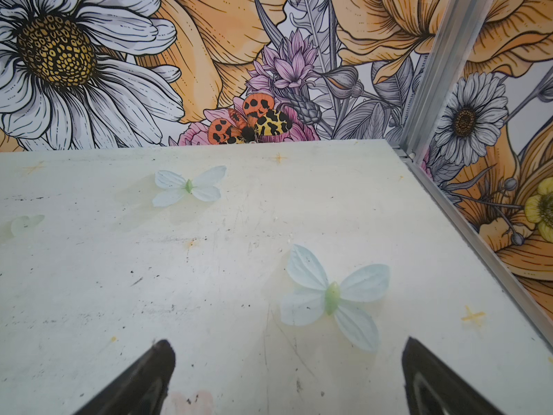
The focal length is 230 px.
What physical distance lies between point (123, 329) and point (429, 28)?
1.679ft

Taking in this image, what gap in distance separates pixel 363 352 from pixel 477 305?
119 millimetres

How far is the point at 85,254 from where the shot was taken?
0.836ft

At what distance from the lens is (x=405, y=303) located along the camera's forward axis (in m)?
0.203

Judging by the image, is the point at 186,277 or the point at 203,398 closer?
the point at 203,398

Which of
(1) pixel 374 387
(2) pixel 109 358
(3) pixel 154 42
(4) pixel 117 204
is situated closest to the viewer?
(1) pixel 374 387

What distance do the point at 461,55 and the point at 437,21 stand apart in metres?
0.057

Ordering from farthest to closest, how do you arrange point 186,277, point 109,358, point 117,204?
point 117,204, point 186,277, point 109,358

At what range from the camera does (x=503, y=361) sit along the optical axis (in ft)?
0.551

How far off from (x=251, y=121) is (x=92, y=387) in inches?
14.76

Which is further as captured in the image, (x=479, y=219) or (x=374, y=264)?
(x=479, y=219)

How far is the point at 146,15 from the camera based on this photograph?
0.327 metres

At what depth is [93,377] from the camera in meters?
0.173

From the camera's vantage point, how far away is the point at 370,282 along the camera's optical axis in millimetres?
220

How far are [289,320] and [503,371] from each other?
6.55 inches

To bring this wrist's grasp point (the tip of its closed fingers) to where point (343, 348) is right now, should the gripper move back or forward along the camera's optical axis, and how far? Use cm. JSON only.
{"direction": "forward", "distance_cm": 8.7}

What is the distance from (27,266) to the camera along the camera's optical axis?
247 millimetres

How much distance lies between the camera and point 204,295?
0.216 m

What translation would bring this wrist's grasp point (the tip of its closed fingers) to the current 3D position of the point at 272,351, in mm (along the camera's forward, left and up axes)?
(88, 6, -52)

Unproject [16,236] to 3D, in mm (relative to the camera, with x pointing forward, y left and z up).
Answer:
(277, 295, -30)

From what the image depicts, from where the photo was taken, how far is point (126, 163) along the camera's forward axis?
0.381 m

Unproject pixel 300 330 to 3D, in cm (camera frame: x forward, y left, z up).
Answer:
(19.1, -2.1, -9.7)

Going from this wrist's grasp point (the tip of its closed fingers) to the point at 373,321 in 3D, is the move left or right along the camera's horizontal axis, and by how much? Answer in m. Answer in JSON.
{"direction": "right", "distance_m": 0.081}

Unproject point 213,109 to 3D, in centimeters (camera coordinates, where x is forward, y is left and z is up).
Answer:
(40.5, 10.6, 15.4)

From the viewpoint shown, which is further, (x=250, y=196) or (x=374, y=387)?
(x=250, y=196)

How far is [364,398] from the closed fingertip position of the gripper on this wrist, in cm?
11.3

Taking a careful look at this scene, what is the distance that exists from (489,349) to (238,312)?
207 millimetres
